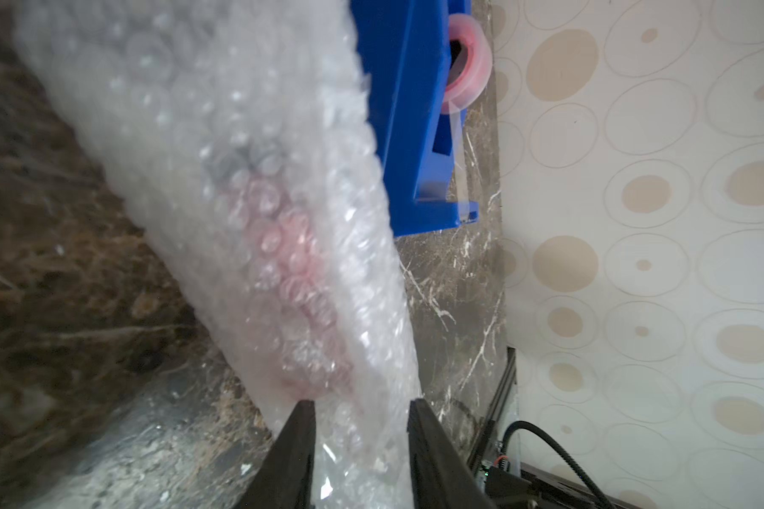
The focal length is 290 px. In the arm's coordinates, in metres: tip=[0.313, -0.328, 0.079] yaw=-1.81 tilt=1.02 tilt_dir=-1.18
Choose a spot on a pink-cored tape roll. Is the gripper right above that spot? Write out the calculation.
Pink-cored tape roll: at (463, 89)
Spot straight below the gripper: (250, 373)
Error right in the picture ≈ 0.082 m
Error up in the picture ≈ 0.141 m
Picture right, in the arm's axes = (cos(yaw), sin(yaw)) = (cos(-1.81), sin(-1.81)) = (-0.237, -0.972)
Picture up, in the arm's axes = (-sin(yaw), cos(yaw)) = (0.972, -0.237)
Move = error right × picture right + error up × picture up = 0.082 × (-0.237, -0.972) + 0.141 × (0.972, -0.237) = (0.118, -0.113) m
Target = tip + move = (0.313, -0.328) + (0.118, -0.113) = (0.431, -0.441) m
Distance to move = √(0.118² + (-0.113)²) = 0.163 m
Lined up (within 0.02 m)? 0.163 ≥ 0.02, so no
